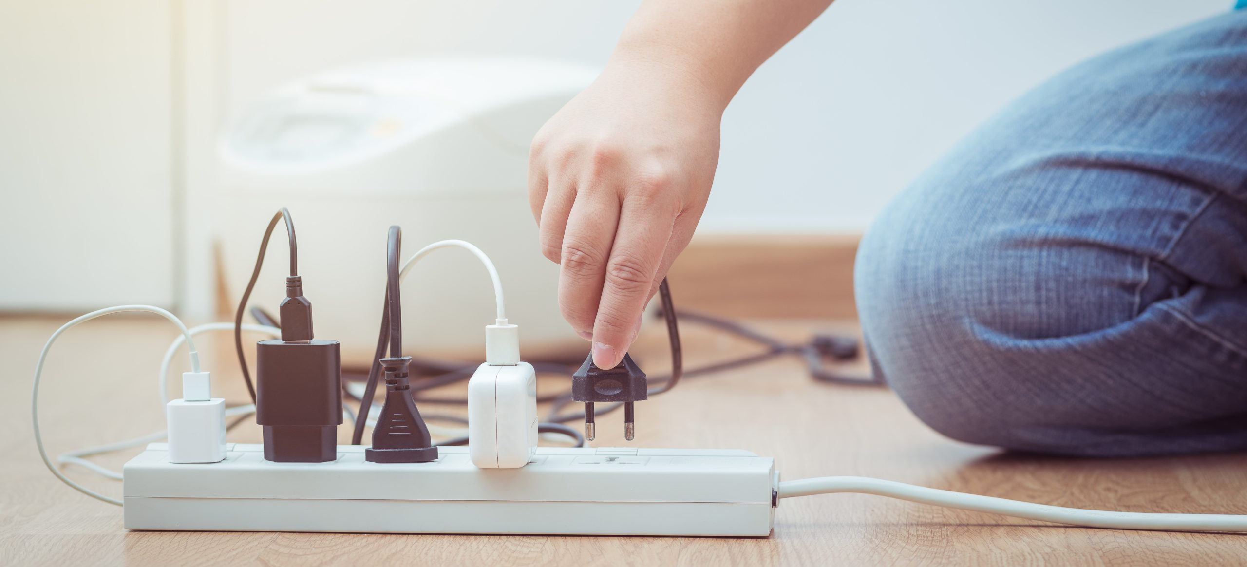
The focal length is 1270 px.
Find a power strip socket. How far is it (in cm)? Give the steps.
Pixel: (458, 494)
Edge pixels: (123, 489), (772, 494)
Size in the image = sqrt((772 - 123)^2 + (494 - 489)^2) = 649 px
Real size: about 29.6 cm
Depth = focal length * real size / size in the image = 1270 * 29.6 / 649 = 57.9 cm
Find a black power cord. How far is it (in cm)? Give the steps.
Pixel: (398, 395)
Edge pixels: (390, 228), (398, 460)
Size in the image = sqrt((398 - 390)^2 + (460 - 228)^2) = 232 px
Real size: about 10.7 cm
Depth = focal length * real size / size in the image = 1270 * 10.7 / 232 = 58.6 cm
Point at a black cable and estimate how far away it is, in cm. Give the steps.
Pixel: (386, 333)
Edge pixels: (361, 443), (401, 228)
Size in the image = sqrt((401 - 361)^2 + (443 - 228)^2) = 219 px
Real size: about 10.4 cm
Depth = focal length * real size / size in the image = 1270 * 10.4 / 219 = 60.3 cm
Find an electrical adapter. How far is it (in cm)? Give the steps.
Pixel: (298, 385)
Edge pixels: (296, 275), (301, 460)
Size in the image = sqrt((301 - 296)^2 + (460 - 275)^2) = 185 px
Real size: about 8.4 cm
Depth = focal length * real size / size in the image = 1270 * 8.4 / 185 = 57.7 cm
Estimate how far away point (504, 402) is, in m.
0.562
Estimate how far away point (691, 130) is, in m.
0.571
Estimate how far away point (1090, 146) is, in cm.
77.7
